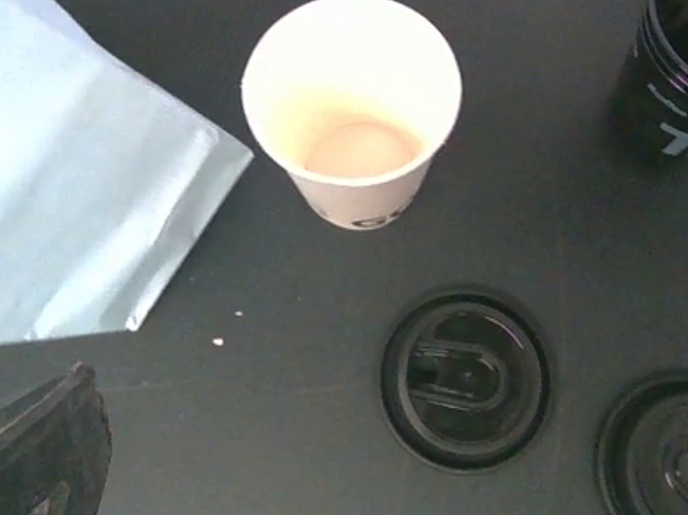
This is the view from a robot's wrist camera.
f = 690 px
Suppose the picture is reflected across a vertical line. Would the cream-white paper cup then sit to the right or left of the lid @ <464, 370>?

right

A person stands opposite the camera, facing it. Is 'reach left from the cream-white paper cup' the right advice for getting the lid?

yes

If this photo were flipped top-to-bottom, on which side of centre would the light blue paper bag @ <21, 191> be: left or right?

left

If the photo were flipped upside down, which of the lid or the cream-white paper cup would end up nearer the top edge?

the lid

